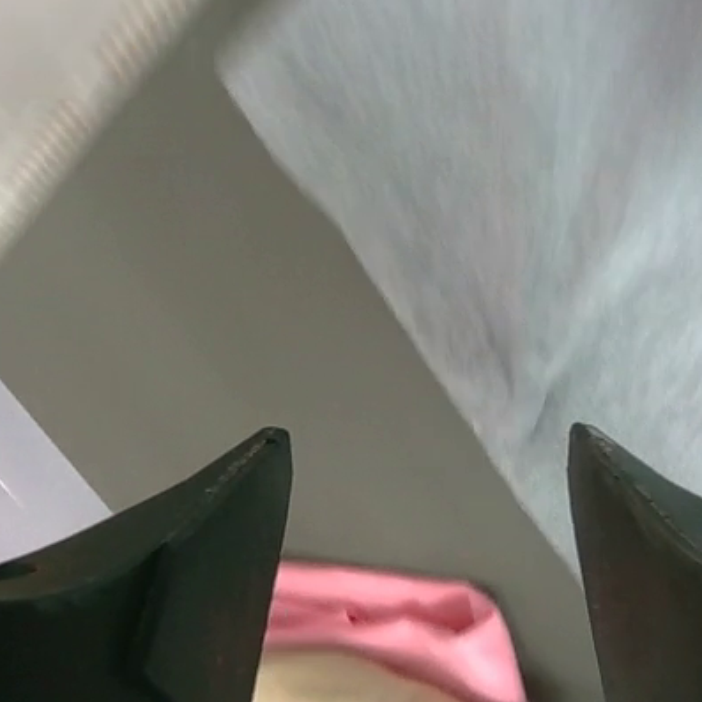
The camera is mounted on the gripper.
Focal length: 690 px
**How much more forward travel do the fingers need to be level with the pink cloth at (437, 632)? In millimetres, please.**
around 18 millimeters

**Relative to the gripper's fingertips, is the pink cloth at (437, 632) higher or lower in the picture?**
lower

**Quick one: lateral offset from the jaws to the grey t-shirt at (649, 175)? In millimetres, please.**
64 millimeters to the right

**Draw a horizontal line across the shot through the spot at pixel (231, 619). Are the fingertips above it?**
yes

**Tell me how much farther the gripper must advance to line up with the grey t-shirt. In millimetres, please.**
around 85 millimeters

